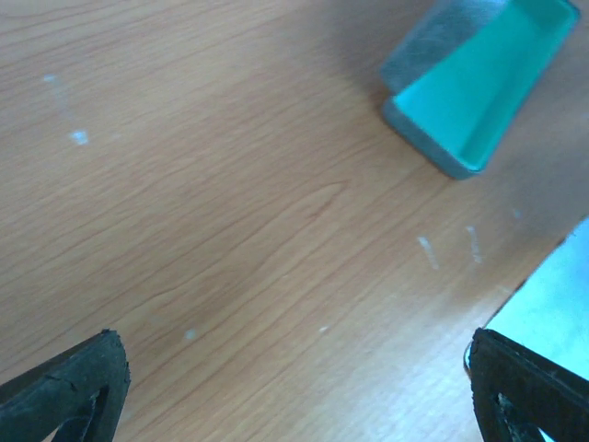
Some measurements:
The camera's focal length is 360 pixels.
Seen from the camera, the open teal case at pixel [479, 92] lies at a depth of 229 millimeters.
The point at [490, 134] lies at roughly 208 millimeters from the camera.
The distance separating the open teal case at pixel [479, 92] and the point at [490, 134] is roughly 39 millimeters.
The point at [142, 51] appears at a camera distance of 190 millimeters.
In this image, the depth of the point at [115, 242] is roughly 164 millimeters.
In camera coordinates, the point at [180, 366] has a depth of 158 millimeters.
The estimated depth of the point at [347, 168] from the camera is 199 millimeters.
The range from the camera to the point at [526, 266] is 207 millimeters.
